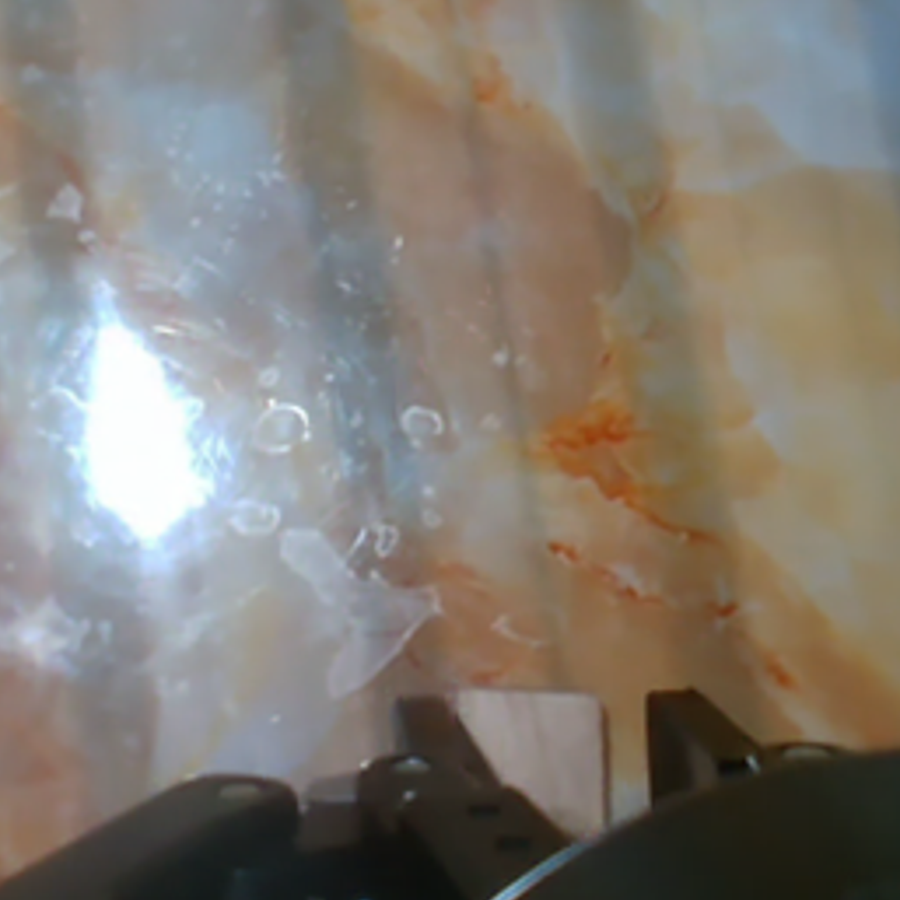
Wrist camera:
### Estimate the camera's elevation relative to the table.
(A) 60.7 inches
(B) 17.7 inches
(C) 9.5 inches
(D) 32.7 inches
C

